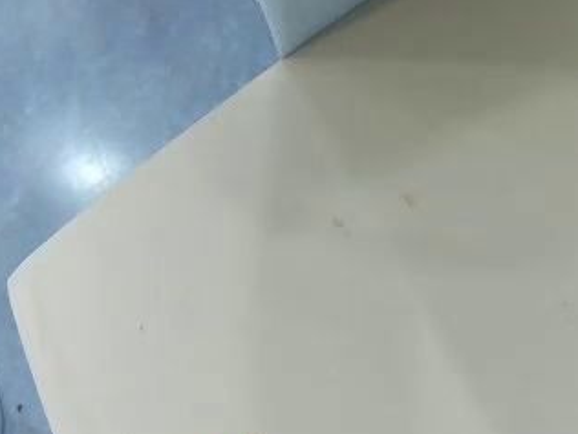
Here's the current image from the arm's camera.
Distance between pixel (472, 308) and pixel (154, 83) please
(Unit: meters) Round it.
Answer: 1.59 meters
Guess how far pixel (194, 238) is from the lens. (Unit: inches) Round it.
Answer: 22 inches
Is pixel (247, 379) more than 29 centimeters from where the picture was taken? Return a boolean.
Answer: True
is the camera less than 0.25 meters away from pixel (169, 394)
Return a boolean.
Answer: False
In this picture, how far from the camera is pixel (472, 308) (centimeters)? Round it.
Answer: 44 centimeters
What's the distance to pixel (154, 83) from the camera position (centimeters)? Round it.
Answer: 187 centimeters
